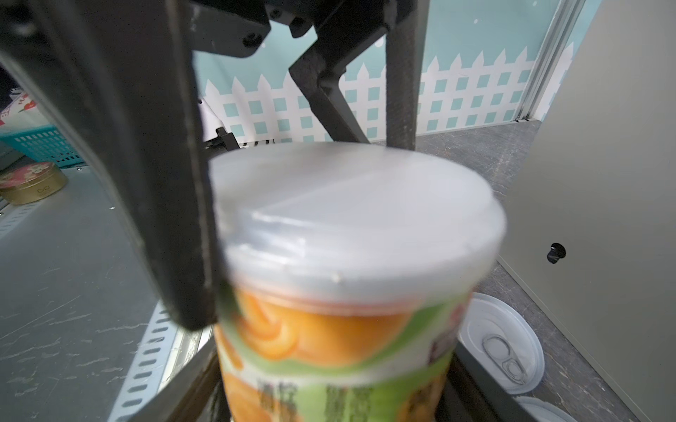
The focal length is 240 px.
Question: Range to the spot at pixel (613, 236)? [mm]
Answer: Its depth is about 195 mm.

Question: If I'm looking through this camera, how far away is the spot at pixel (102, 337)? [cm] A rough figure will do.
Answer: Around 28 cm.

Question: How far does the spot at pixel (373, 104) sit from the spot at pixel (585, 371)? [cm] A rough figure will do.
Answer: Around 58 cm.

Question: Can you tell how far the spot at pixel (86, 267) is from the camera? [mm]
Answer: 358 mm.

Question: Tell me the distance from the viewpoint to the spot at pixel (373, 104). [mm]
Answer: Around 626 mm.

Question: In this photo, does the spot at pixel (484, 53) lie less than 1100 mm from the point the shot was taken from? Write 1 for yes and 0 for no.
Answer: 1

